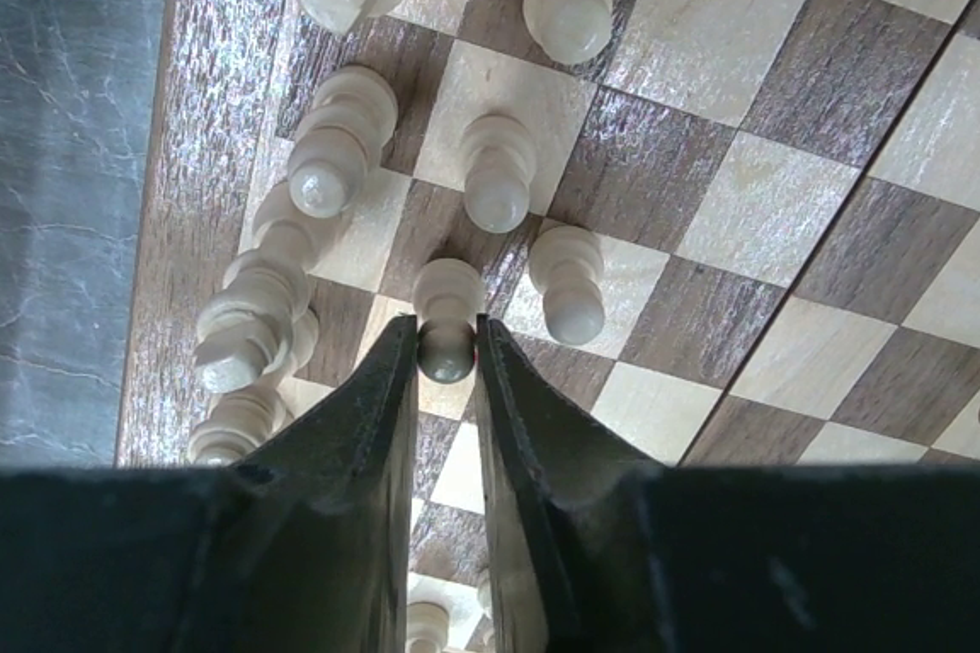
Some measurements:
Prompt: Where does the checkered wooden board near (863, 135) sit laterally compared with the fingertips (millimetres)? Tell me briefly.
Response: 84 mm right, more or less.

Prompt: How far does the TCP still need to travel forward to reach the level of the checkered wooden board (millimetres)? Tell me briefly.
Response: 29 mm forward.

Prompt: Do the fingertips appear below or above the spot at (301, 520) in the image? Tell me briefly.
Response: The fingertips appear above the spot at (301, 520) in the image.

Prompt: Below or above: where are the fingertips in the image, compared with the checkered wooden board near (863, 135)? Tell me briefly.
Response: In the image, the fingertips are below the checkered wooden board near (863, 135).

